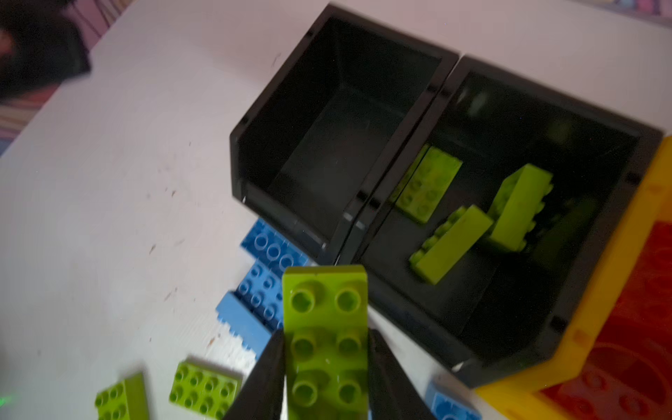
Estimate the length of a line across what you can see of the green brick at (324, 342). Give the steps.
Real size ≈ 3.0 cm
Opposite edges: (284, 343), (367, 342)
Size in the image = √((367 − 284)² + (343 − 342)²) = 83 px
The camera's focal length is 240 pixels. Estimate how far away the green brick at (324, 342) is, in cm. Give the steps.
Depth = focal length × real size ÷ size in the image = 240 × 3.0 ÷ 83 = 8.7 cm
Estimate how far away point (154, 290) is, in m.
0.26
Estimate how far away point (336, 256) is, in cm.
17.9
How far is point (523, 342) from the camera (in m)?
0.13
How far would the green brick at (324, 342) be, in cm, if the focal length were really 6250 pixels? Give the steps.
Depth = focal length × real size ÷ size in the image = 6250 × 3.0 ÷ 83 = 225.9 cm
